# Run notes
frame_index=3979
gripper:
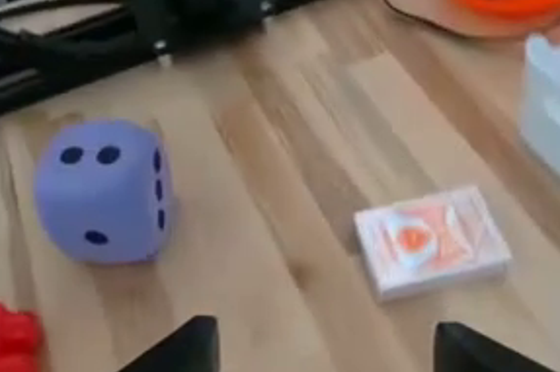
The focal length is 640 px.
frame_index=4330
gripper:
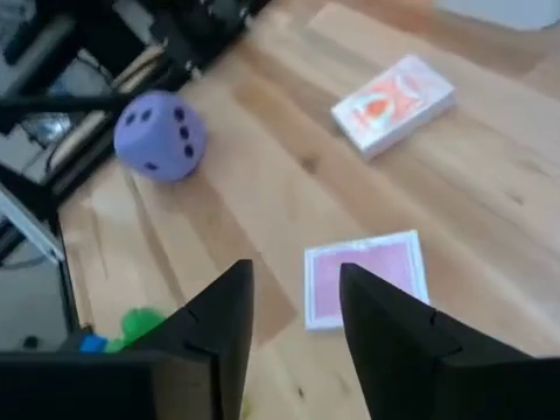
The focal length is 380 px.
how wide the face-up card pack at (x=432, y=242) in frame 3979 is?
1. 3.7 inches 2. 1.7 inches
1

